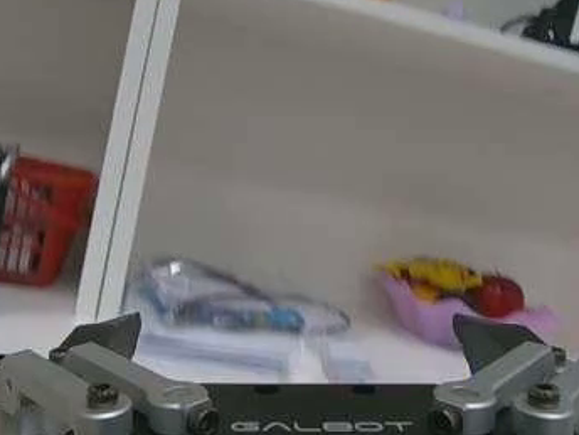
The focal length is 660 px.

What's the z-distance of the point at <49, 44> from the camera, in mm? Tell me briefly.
Somewhere near 768mm.

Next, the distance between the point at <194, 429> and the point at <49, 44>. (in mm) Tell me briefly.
About 742mm.

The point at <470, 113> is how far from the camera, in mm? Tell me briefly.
Looks like 917mm.

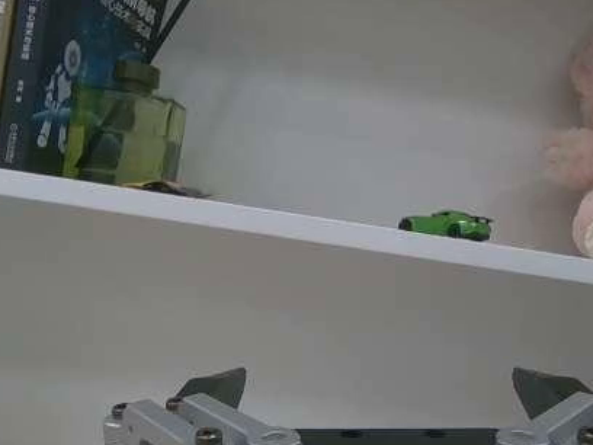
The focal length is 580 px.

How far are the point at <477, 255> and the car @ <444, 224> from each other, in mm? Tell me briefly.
61mm or so.

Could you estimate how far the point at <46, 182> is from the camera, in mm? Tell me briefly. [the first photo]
Around 619mm.

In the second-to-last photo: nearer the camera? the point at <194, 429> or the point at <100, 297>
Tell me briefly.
The point at <194, 429> is closer.

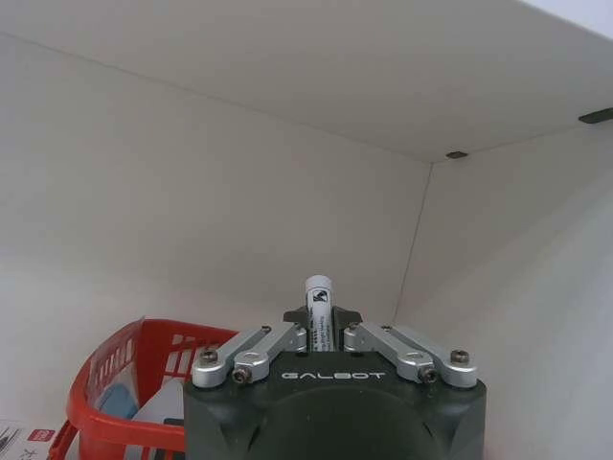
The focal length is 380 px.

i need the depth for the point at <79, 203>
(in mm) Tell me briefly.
About 353mm.

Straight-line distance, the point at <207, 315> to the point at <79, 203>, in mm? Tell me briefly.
163mm

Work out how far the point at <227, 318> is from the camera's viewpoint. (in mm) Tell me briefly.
388mm, roughly.

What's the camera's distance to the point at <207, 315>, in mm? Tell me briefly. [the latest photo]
384mm or so.

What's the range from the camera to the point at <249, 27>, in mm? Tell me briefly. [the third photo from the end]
807mm.

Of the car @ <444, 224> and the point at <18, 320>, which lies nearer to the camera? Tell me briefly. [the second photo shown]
The car @ <444, 224>, by the look of it.

